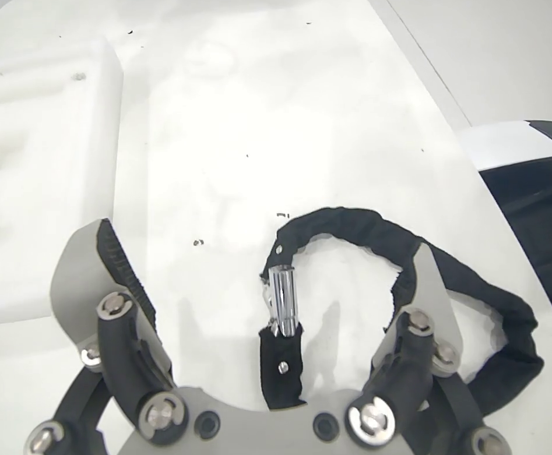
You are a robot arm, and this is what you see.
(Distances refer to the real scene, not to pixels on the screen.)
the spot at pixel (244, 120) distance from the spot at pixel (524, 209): 643 mm
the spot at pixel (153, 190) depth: 271 mm
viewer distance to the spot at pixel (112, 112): 297 mm
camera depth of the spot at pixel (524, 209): 592 mm
